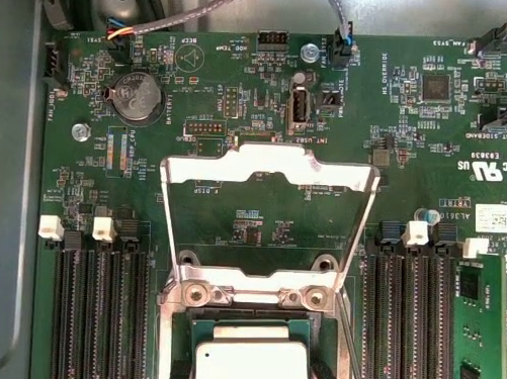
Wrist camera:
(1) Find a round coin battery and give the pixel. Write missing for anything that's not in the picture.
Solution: (135, 99)
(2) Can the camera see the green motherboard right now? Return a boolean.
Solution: true
